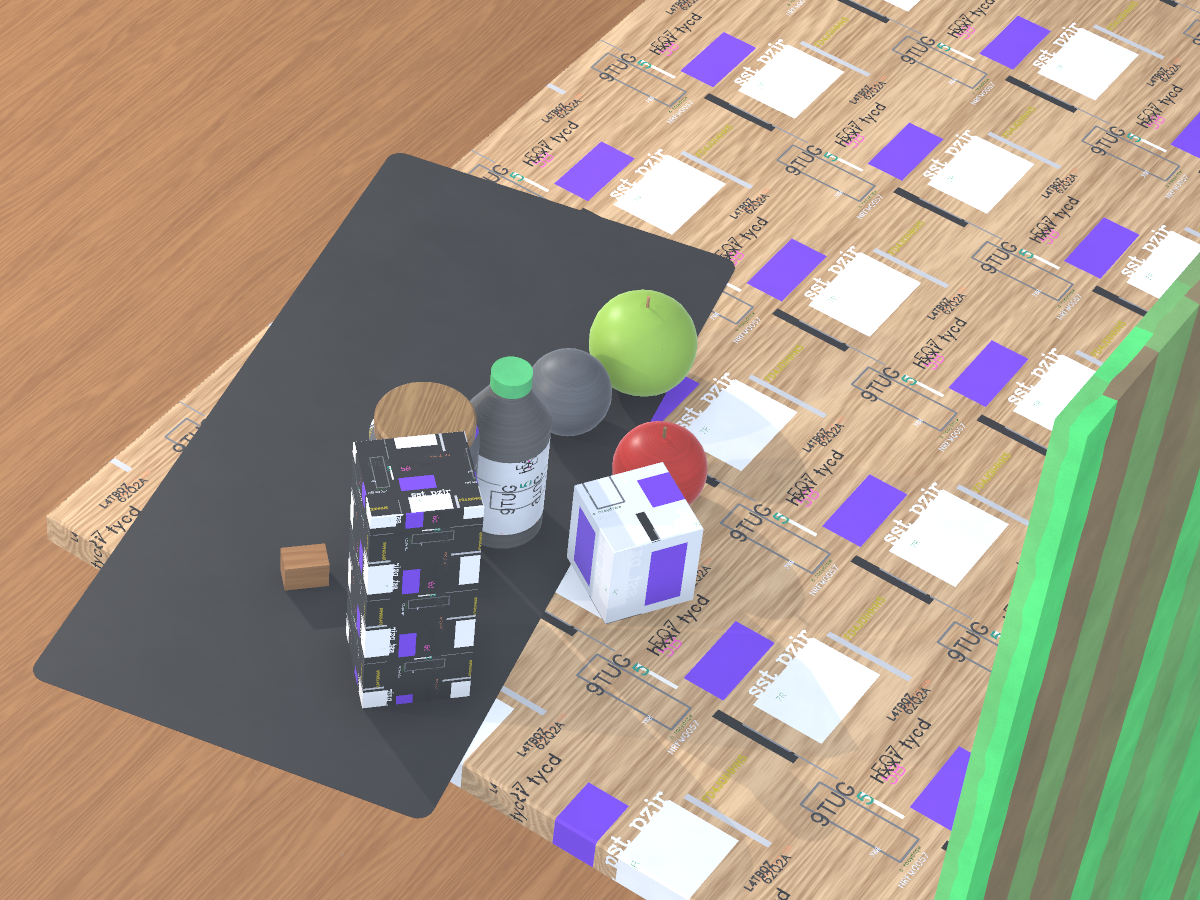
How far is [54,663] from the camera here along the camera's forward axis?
2.347 metres

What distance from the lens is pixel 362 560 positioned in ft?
7.413

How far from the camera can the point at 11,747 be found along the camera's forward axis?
3053 millimetres

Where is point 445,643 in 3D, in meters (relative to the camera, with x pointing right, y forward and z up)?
(-0.107, 2.308, -0.134)

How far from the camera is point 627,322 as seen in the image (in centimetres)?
253.0

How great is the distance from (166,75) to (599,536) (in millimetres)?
1518

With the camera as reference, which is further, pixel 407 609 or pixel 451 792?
pixel 451 792

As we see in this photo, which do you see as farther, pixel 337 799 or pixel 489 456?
pixel 337 799

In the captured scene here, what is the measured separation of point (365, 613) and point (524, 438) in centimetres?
19.4

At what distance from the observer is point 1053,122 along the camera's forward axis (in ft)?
9.355

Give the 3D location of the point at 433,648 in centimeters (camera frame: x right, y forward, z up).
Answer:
(-11.5, 230.9, -13.8)

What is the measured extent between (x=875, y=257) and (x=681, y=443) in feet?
1.116

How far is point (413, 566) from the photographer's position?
2243mm

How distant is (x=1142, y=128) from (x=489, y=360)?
644mm

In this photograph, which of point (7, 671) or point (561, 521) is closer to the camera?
point (561, 521)

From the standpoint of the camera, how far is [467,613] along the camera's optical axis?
2.290 metres

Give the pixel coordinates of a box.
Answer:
(634, 542)

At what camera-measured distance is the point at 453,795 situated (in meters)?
3.055
